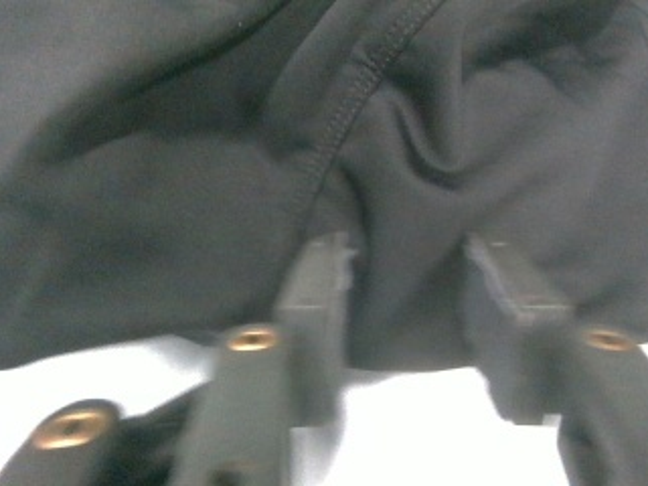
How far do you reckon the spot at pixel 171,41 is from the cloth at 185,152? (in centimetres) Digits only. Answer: 2.4
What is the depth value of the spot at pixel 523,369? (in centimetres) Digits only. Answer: 7.1
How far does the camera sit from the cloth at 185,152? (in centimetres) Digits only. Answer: 10.8
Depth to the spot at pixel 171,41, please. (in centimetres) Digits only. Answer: 9.5
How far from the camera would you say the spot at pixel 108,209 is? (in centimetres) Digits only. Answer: 10.0
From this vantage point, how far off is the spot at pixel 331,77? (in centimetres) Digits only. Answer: 9.5
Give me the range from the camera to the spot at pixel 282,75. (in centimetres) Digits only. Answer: 9.6
